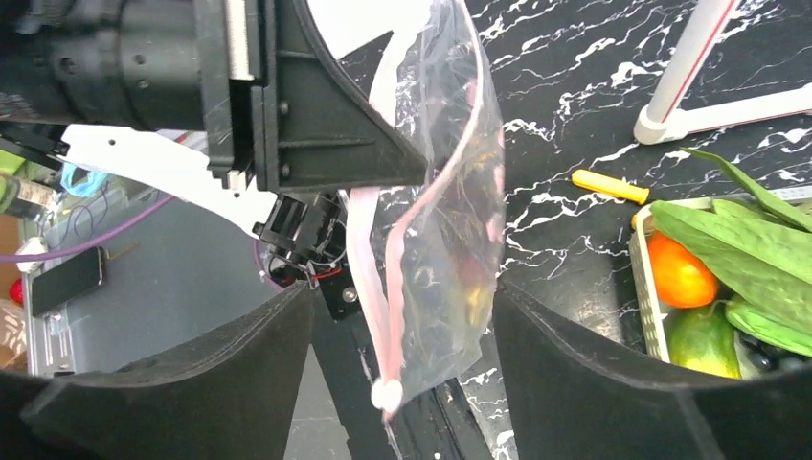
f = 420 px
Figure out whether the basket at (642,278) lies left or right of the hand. right
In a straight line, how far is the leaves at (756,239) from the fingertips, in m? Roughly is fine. approximately 0.32 meters
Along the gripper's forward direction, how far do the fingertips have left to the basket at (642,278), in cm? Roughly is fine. approximately 14 centimeters
